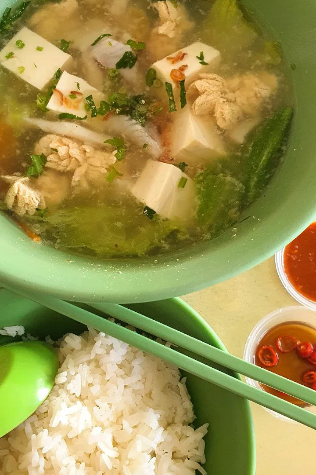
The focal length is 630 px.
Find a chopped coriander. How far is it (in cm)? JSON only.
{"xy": [49, 93], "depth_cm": 30.1}
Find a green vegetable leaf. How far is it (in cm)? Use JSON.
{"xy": [265, 152], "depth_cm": 28.8}
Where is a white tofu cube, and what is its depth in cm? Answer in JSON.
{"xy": [189, 61], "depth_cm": 29.9}
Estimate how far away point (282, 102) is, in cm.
29.5
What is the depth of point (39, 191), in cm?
28.8
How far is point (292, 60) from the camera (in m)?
0.296
